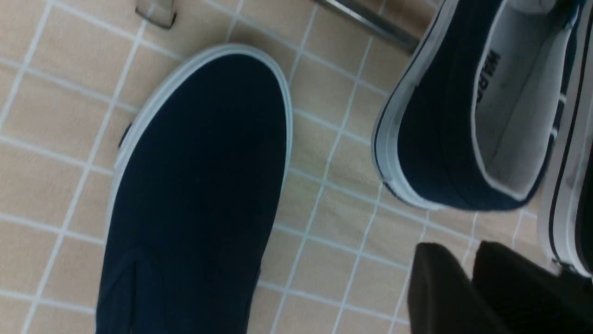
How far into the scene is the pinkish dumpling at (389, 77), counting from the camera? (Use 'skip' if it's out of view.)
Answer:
skip
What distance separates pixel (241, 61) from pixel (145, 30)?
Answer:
About 65 mm
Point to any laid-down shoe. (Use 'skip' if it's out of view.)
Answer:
(199, 186)
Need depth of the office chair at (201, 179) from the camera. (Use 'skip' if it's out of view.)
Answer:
skip
